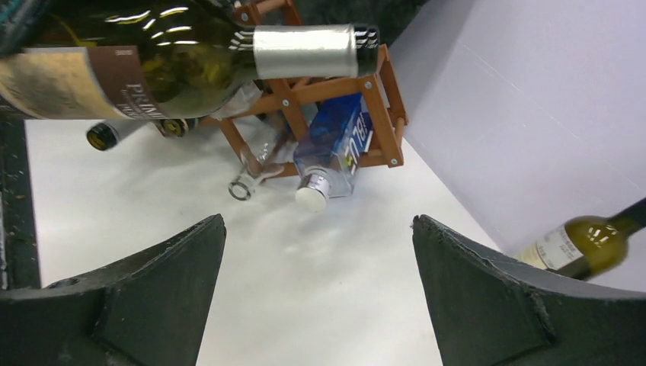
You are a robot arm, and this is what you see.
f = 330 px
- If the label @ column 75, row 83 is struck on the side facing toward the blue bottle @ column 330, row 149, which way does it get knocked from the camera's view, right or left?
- Left
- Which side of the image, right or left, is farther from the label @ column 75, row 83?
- Right
